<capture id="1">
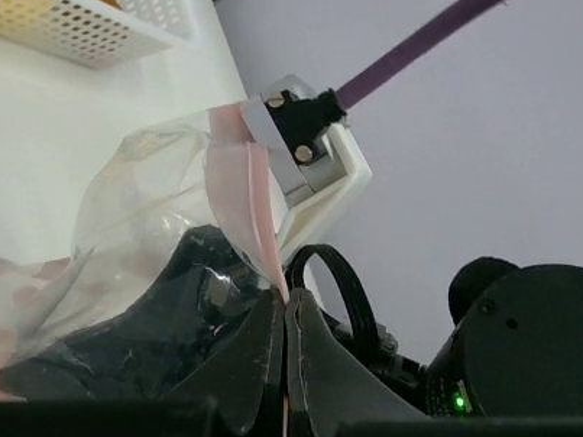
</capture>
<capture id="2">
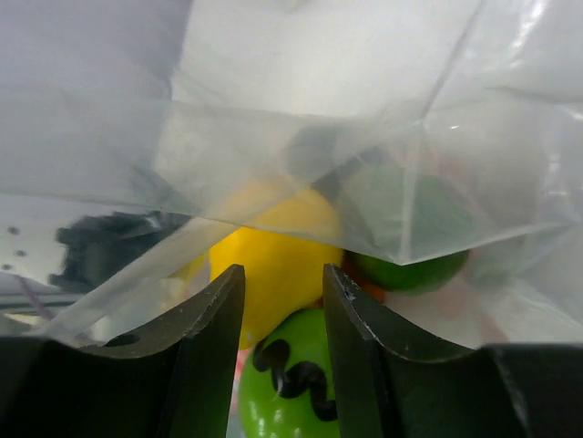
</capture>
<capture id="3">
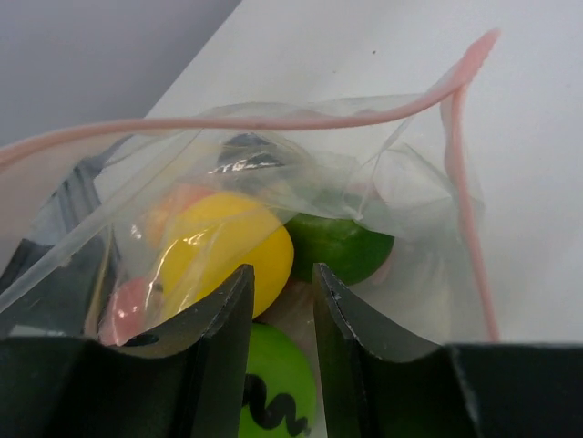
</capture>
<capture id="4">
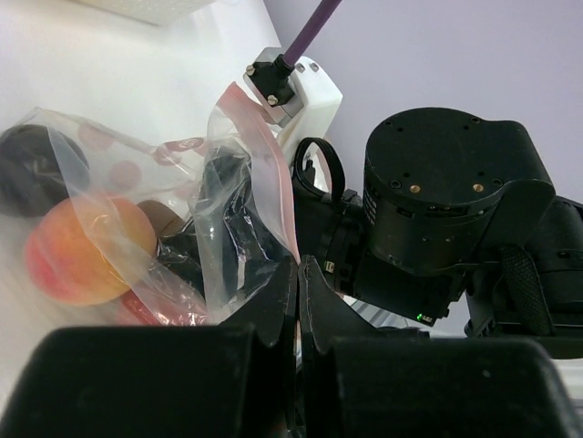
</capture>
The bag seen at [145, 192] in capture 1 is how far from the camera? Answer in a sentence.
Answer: The distance from the camera to the bag seen at [145, 192] in capture 1 is 19.4 centimeters.
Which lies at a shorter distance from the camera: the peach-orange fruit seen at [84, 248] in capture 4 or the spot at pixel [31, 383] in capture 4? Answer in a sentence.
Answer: Checking the peach-orange fruit seen at [84, 248] in capture 4 against the spot at pixel [31, 383] in capture 4, the one with less depth is the spot at pixel [31, 383] in capture 4.
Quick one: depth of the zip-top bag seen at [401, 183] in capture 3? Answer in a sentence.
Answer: The z-distance from the camera to the zip-top bag seen at [401, 183] in capture 3 is 25.0 centimeters.
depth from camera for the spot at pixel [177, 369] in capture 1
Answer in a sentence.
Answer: Along the camera's viewing axis, the spot at pixel [177, 369] in capture 1 is 17.6 centimeters out.
